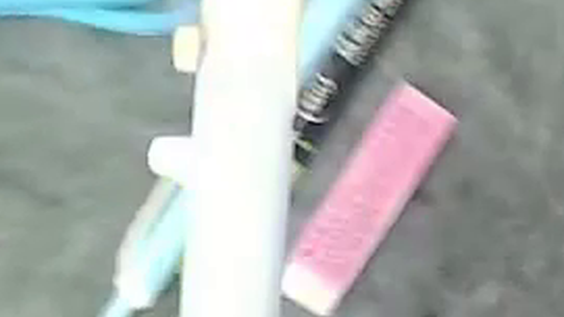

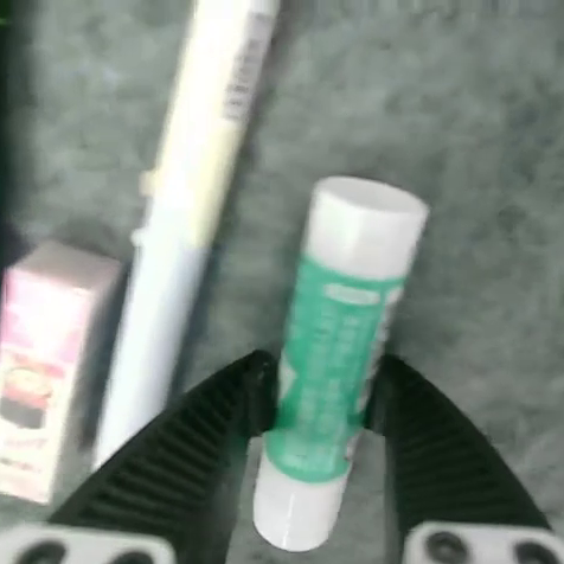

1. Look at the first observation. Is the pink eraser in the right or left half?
right
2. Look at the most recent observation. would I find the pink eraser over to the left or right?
left
